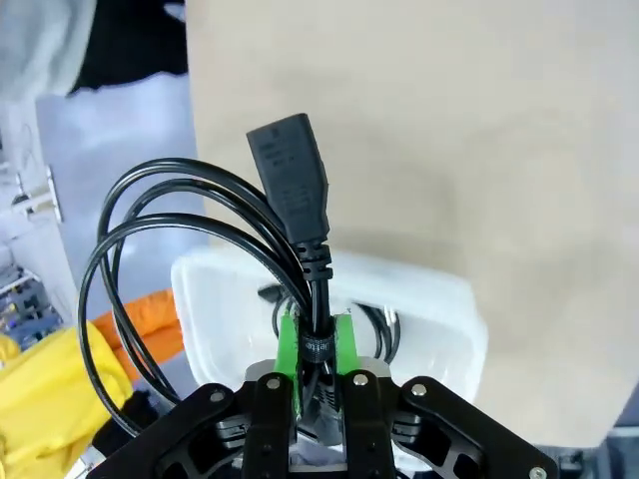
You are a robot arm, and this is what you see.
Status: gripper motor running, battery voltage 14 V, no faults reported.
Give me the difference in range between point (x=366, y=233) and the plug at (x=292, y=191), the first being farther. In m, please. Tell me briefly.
0.27 m farther.
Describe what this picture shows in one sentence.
A gripper with green fingertips holds a coiled black power cable above a white container on a pale tabletop, with yellow and orange items off to the left.
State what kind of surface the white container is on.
A pale beige tabletop
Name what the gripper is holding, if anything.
A coiled black power cable
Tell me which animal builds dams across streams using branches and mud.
Beavers build dams across streams using branches and mud.
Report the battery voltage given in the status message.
14 V
